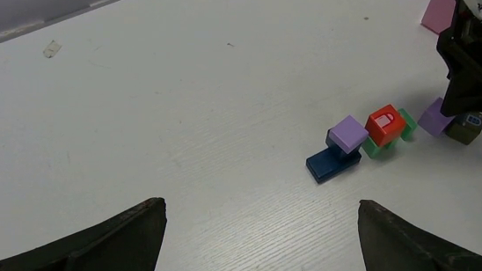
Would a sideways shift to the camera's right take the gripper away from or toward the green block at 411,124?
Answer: toward
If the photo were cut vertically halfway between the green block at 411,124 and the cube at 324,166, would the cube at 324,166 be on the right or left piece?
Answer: left
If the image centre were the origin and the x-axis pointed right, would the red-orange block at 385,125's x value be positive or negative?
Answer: positive
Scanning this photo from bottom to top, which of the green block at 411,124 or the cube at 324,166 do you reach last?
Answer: the green block
